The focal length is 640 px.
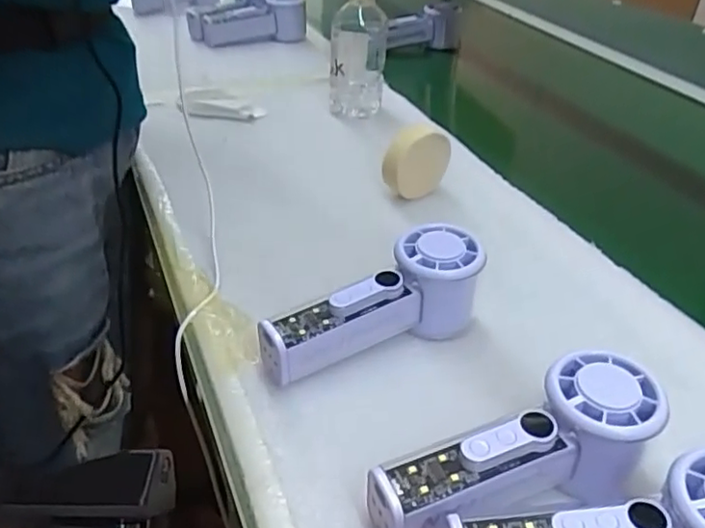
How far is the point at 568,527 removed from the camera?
268 millimetres

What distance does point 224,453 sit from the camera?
0.349 meters

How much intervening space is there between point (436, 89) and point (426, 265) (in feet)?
2.413

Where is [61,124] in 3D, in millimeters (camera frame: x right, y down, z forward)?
(-208, -99, 458)

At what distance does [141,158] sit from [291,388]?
332mm

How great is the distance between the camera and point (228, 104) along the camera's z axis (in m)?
0.699

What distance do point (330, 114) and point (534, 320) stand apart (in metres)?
0.354

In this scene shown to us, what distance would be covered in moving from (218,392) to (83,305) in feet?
0.657

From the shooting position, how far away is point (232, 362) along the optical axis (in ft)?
1.284

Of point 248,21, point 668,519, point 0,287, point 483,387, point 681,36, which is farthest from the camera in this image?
point 681,36

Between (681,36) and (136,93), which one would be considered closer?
(136,93)

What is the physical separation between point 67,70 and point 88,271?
0.521ft

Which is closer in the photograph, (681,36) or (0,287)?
(0,287)

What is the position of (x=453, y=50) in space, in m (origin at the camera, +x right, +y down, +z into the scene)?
(0.155, -0.327, 0.982)

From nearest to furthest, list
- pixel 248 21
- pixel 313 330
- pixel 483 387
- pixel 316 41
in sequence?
pixel 313 330 < pixel 483 387 < pixel 248 21 < pixel 316 41

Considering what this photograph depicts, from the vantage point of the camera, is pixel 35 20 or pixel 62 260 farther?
pixel 62 260

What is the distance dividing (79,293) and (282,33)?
561 mm

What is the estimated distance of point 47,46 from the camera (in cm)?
44.1

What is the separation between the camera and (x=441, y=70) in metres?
1.027

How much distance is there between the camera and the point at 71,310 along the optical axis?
1.659 ft

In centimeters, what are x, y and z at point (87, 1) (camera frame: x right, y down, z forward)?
(-18.4, -18.2, 44.4)

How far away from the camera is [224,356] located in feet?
1.294

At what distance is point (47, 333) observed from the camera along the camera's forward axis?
498mm
